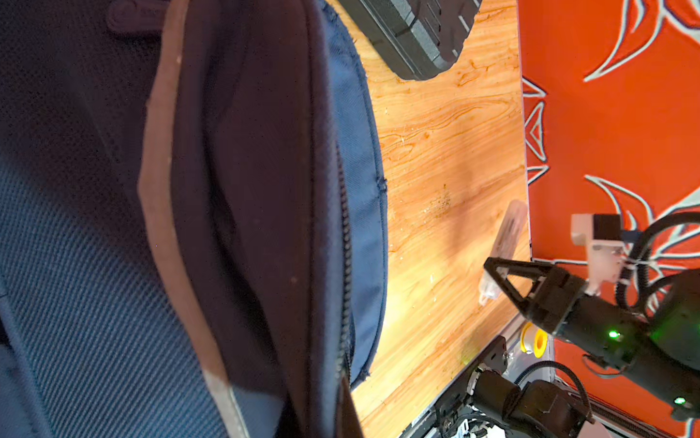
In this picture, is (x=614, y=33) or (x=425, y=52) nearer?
(x=425, y=52)

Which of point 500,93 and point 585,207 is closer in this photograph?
point 500,93

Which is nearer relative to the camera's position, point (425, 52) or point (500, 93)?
point (425, 52)

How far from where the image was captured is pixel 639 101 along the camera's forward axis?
0.564 meters

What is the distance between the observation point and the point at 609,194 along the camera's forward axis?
0.644 meters

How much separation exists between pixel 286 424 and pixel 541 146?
0.756 metres

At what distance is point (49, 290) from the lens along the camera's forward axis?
114 millimetres

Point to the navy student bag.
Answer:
(72, 173)

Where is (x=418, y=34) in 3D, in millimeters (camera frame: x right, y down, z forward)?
(66, -171, 323)

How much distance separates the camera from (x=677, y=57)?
515 mm

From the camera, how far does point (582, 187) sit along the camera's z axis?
2.202ft

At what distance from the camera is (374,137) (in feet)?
0.736

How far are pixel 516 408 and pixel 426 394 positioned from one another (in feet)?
0.429

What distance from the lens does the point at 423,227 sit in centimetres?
46.9

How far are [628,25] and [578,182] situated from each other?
25.3 cm

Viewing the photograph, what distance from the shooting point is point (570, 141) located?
65.4cm

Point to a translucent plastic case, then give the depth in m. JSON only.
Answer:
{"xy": [509, 233], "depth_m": 0.620}

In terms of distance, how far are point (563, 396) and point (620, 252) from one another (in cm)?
23.7

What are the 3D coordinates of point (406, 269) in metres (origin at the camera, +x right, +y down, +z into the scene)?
(0.074, 0.062, 0.455)
